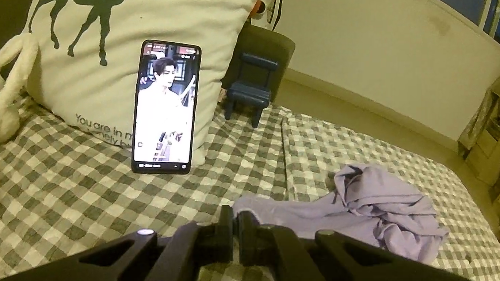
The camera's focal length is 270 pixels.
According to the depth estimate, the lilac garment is 0.284 meters from the camera.
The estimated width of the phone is 0.070 meters.
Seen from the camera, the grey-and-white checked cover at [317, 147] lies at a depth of 0.419 meters.
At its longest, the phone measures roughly 0.151 meters.
